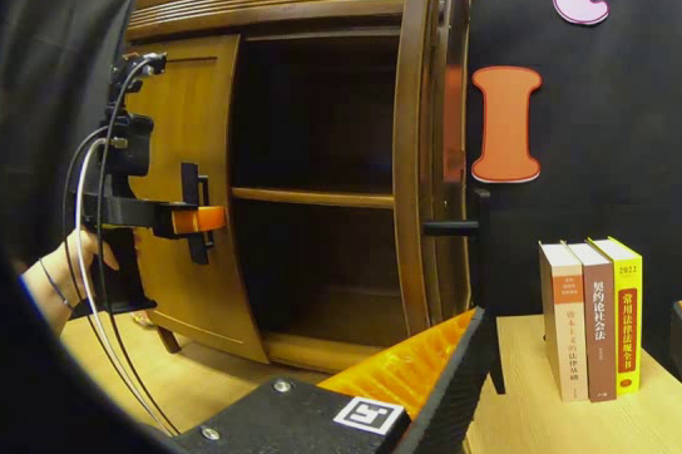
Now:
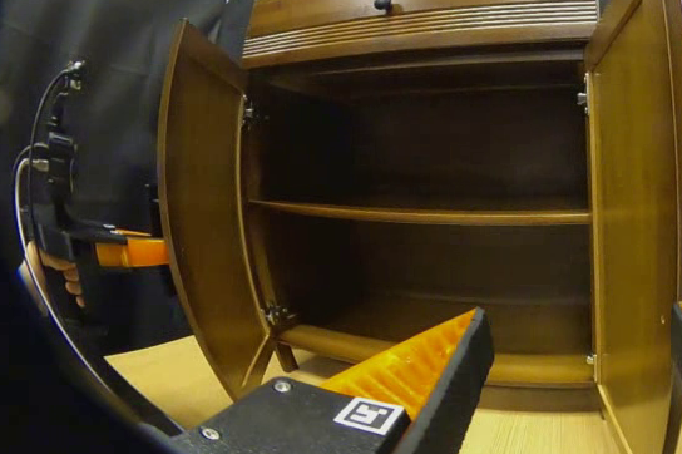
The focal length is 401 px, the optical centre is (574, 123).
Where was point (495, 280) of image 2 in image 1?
[367, 272]
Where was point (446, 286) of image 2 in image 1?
[321, 277]
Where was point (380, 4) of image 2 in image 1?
out of view
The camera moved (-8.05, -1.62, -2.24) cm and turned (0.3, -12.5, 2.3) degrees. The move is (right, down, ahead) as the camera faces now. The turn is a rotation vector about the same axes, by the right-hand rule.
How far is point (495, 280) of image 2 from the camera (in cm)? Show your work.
Match in image 1: (367, 272)
Lens distortion: too large to triangulate
Depth by eye ≈ 77.3 cm
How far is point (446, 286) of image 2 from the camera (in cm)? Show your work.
Match in image 1: (321, 277)
Lens distortion: too large to triangulate
Depth by eye ≈ 76.9 cm
